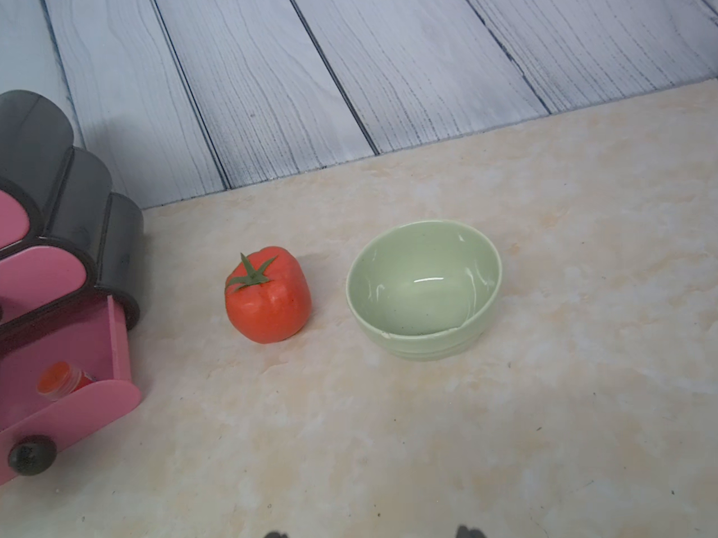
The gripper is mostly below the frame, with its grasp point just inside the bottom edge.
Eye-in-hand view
The sideways correction needed to align the end effector with the round black knob located at (31, 456) is 0.28m to the left.
The pale green bowl located at (424, 278) is located 0.25m from the end effector's fingertips.
